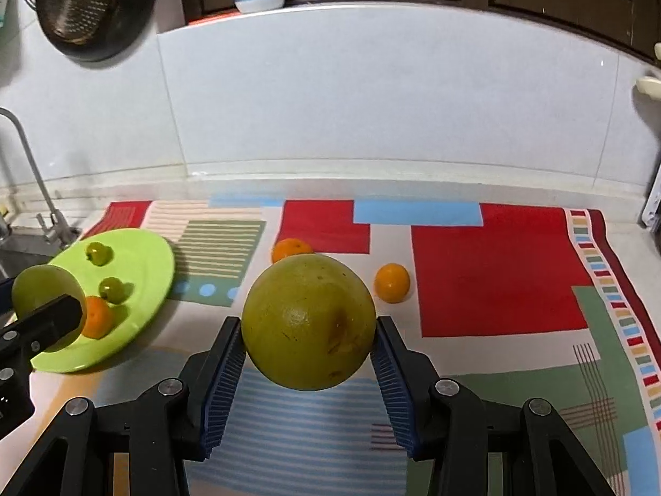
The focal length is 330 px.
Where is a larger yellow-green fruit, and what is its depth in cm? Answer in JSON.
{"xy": [307, 319], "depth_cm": 9.1}
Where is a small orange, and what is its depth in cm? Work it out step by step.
Position in the image: (393, 278)
Endpoints: (392, 263), (392, 303)
Apparent size = 303 - 263 = 40 px
Real size ≈ 3.5 cm
Distance = focal length · real size / apparent size = 330 · 3.5 / 40 = 28.9 cm
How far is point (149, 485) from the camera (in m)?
0.041
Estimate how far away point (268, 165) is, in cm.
41.7
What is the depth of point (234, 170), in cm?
42.8
